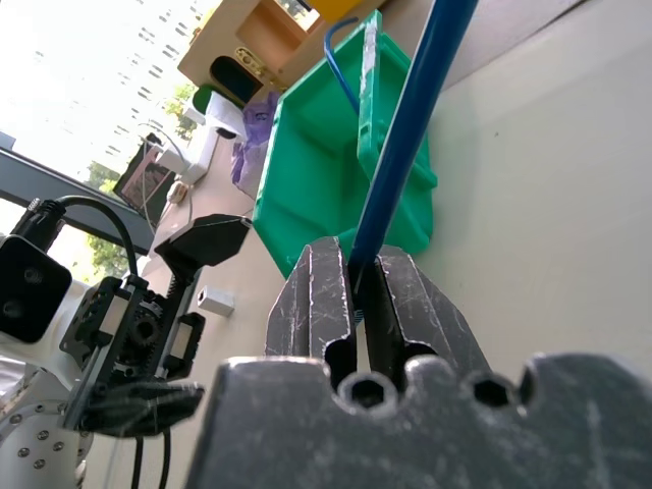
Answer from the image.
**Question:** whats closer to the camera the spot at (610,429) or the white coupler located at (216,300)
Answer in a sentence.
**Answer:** The spot at (610,429) is the nearer one.

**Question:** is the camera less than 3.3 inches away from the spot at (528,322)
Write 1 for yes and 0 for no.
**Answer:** 0

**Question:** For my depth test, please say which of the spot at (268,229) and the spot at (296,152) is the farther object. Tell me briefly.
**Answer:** Farther: the spot at (296,152)

